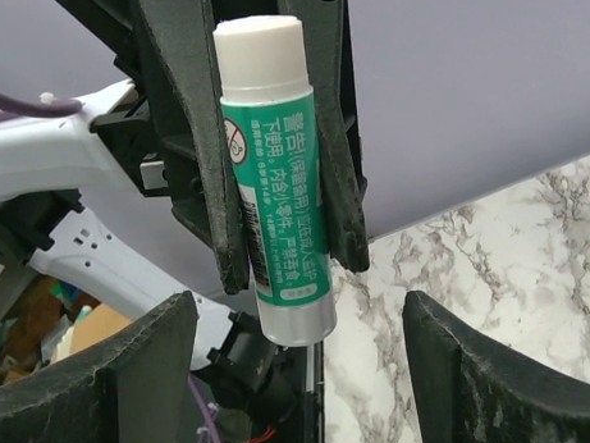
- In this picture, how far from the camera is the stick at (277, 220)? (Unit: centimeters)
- around 10.8 centimeters
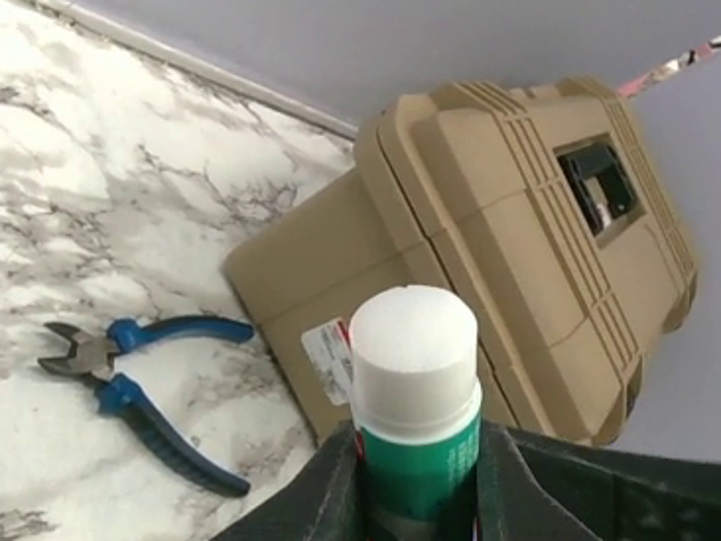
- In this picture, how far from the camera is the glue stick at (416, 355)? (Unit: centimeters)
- around 10.4 centimeters
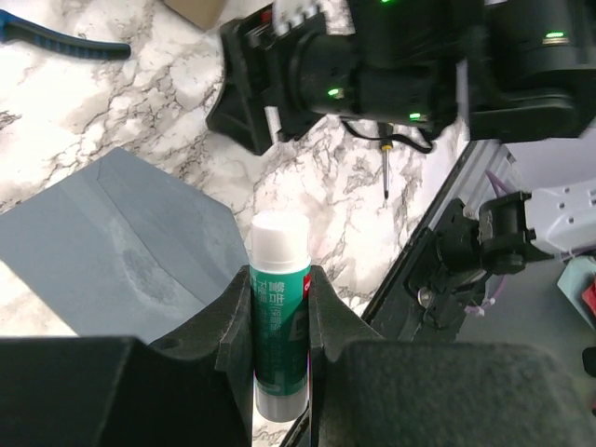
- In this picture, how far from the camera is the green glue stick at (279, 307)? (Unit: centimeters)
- around 10.7 centimeters
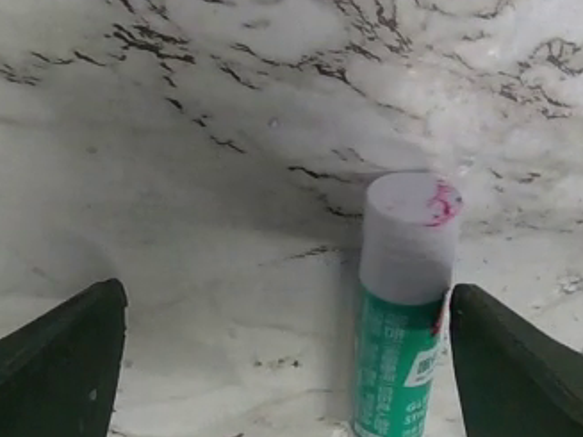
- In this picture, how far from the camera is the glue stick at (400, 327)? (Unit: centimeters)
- around 14.8 centimeters
